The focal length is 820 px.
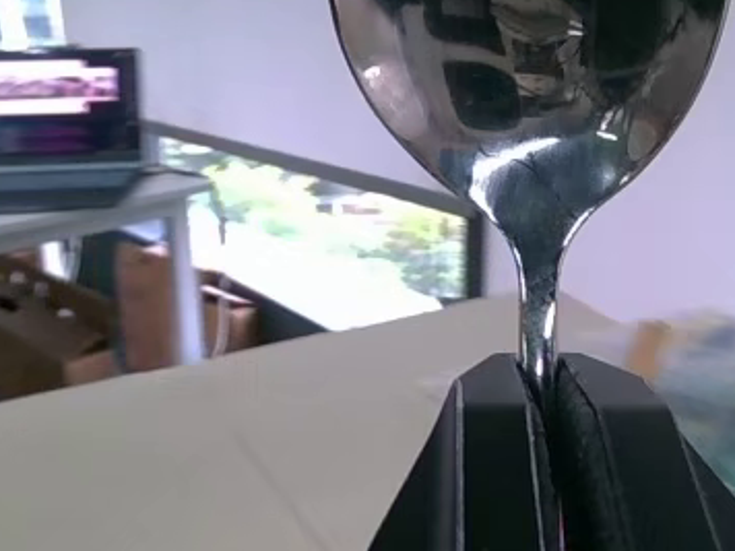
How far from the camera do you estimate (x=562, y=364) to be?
0.338 feet

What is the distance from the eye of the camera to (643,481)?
0.221ft

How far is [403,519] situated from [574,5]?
6.7 centimetres

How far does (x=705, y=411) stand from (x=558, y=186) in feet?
1.402

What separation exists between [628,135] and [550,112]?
0.011 meters

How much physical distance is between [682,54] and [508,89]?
0.072 feet

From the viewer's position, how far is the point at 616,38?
101 millimetres

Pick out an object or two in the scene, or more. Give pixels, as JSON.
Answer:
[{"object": "laptop", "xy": [42, 126]}, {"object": "pale tabletop", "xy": [29, 541]}]

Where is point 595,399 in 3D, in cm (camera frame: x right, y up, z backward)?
(2.4, -1.3, -8.3)

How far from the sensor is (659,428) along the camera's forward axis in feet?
0.246

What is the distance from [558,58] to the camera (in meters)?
0.103

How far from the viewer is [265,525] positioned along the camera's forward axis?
0.503 m

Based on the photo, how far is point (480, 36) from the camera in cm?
10.5

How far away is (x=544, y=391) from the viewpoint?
0.323 feet

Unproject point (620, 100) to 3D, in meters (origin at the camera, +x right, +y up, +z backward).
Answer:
(0.032, 0.022, -0.103)
